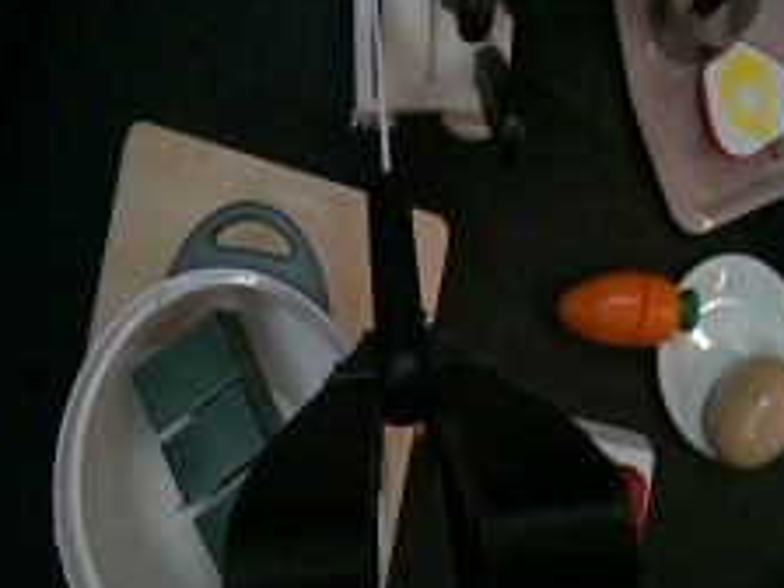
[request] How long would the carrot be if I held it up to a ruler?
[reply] 0.081 m
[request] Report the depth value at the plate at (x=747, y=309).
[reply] 0.341 m
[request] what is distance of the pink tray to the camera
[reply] 0.343 m
